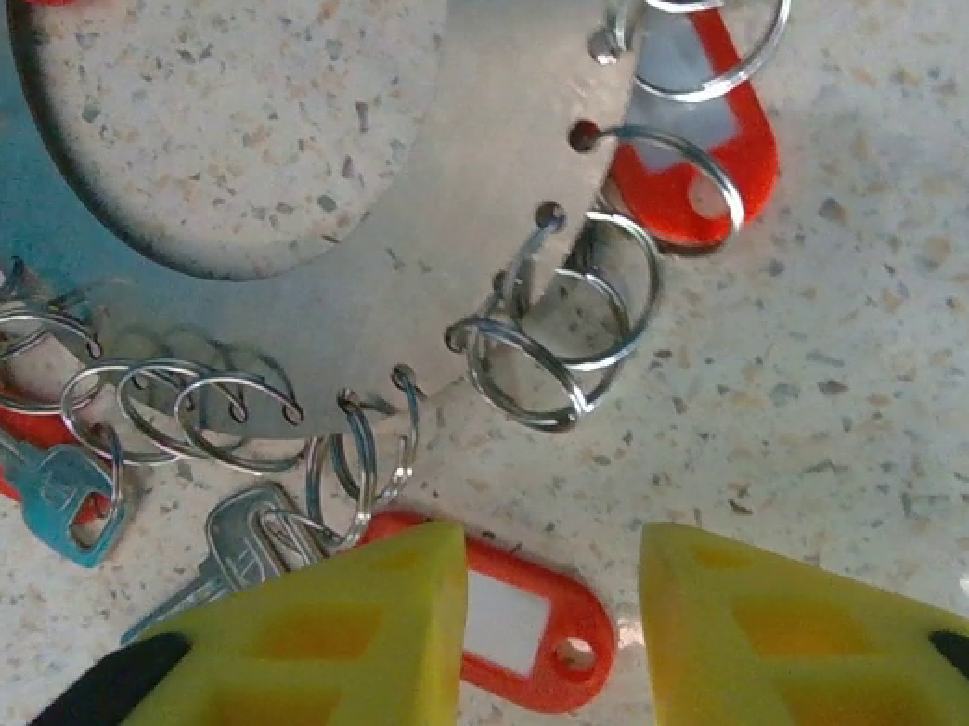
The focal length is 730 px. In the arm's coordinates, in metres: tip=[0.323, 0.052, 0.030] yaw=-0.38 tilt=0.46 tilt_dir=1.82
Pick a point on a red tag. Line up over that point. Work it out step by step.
Red tag: pixel (520, 624)
Spot straight below the gripper: (589, 498)
Error right in the image ≈ -0.012 m
Error up in the image ≈ -0.023 m
Image right, in the arm's axes = (cos(yaw), sin(yaw)) = (cos(-0.38), sin(-0.38)) = (0.929, -0.371)
Image up, in the arm's axes = (-sin(yaw), cos(yaw)) = (0.371, 0.929)
Move = error right · image right + error up · image up = -0.012 · (0.929, -0.371) + (-0.023) · (0.371, 0.929) = (-0.020, -0.017) m
Goal = tip + move = (0.323, 0.052) + (-0.020, -0.017) = (0.303, 0.035) m
Distance to move = √((-0.020)² + (-0.017)²) = 0.026 m
Lined up before the move (within 0.02 m)? 0.026 ≥ 0.02, so no
